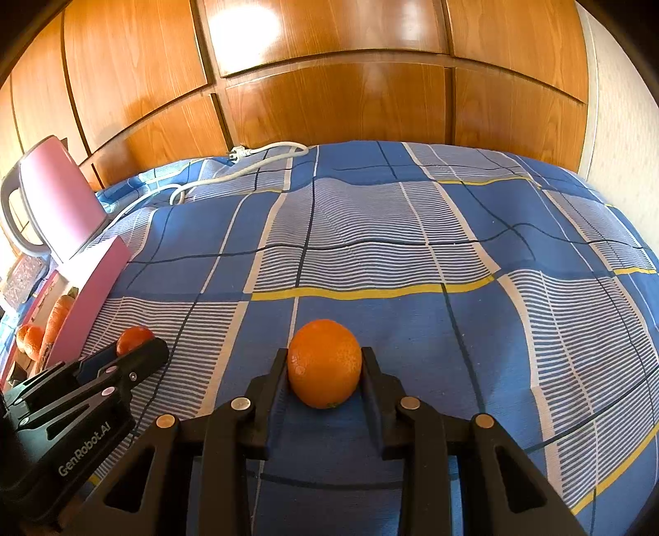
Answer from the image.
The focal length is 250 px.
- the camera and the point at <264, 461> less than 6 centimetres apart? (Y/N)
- N
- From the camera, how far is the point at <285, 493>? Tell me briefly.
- The point at <285, 493> is at a depth of 7.6 centimetres.
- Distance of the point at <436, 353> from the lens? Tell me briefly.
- The point at <436, 353> is at a depth of 11.3 centimetres.
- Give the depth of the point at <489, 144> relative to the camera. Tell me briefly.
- Relative to the camera, the point at <489, 144> sits at a depth of 33.1 centimetres.
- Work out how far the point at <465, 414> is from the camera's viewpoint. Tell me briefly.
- The point at <465, 414> lies at roughly 8.4 centimetres from the camera.
